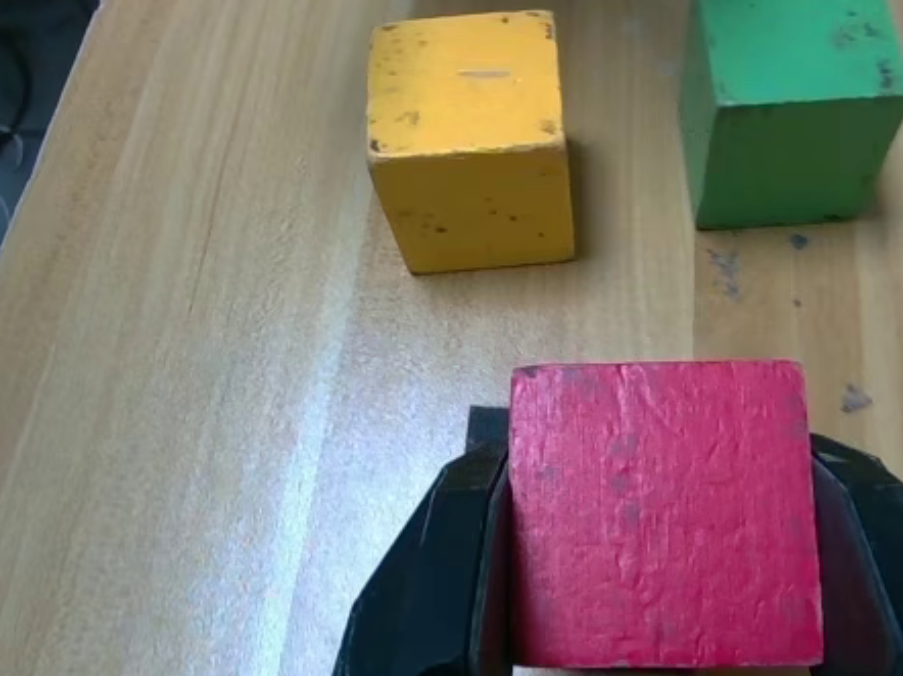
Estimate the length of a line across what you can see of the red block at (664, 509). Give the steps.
Physical size ≈ 4.0 cm
Edges: (660, 361), (669, 666)
Size in the image = √((669 − 660)² + (666 − 361)²) = 305 px
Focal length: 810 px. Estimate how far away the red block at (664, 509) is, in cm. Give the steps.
Depth = focal length × physical size ÷ size in the image = 810 × 4.0 ÷ 305 = 10.6 cm
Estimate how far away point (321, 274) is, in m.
0.191
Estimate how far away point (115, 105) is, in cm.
21.3
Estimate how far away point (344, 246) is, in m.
0.194
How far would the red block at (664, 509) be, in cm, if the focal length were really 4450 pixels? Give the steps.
Depth = focal length × physical size ÷ size in the image = 4450 × 4.0 ÷ 305 = 58.4 cm
